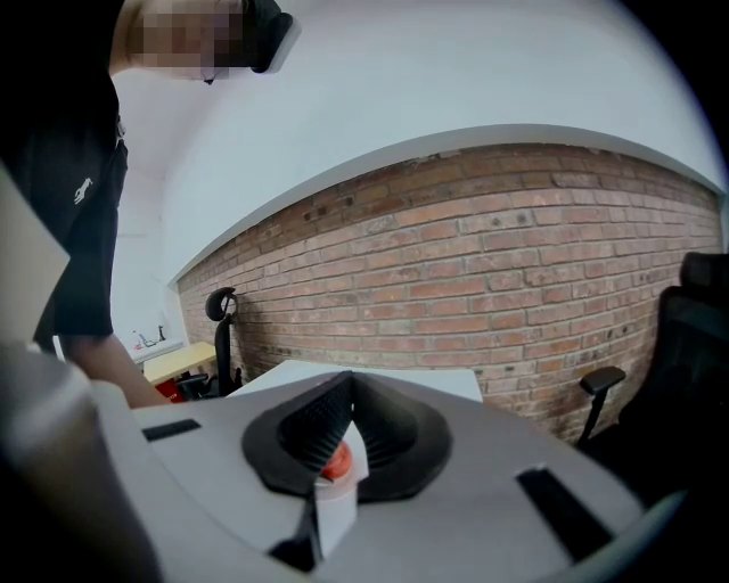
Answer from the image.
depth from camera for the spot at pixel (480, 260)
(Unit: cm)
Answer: around 42.7 cm
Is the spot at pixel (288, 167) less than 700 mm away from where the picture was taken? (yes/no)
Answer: yes
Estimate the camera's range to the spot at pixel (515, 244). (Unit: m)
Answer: around 0.383 m
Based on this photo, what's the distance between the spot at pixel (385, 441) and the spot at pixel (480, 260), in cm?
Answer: around 49.9 cm
